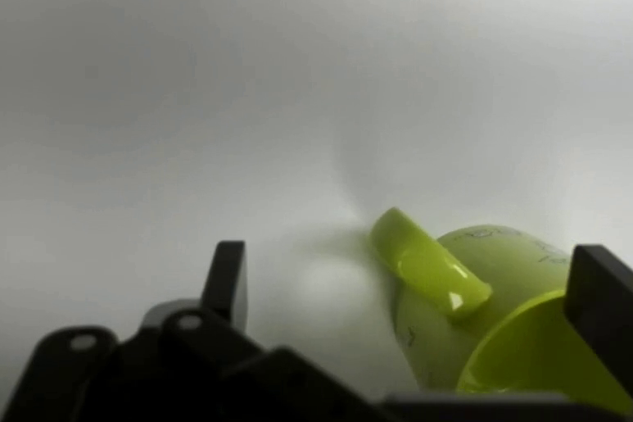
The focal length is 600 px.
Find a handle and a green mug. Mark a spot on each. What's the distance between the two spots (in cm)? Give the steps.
Handle: pixel (423, 265), depth ≈ 21.5 cm
Green mug: pixel (486, 269), depth ≈ 22.5 cm
Difference in the image plane ≈ 2.6 cm
Depth difference = 22.5 − 21.5 = 1.0 cm
Total distance = √(difference in the image plane² + depth difference²) = √(2.6² + 1.0²) = 2.8 cm
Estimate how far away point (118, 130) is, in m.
0.258
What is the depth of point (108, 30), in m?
0.251
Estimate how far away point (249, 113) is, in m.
0.259
